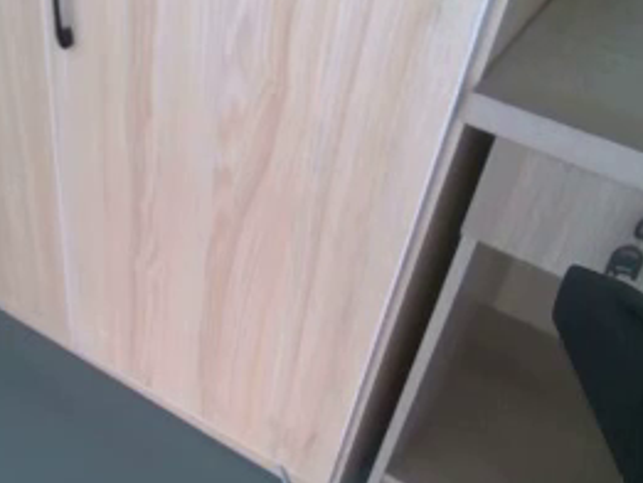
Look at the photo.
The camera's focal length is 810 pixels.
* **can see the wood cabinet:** Yep
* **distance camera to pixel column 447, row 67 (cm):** 64.9
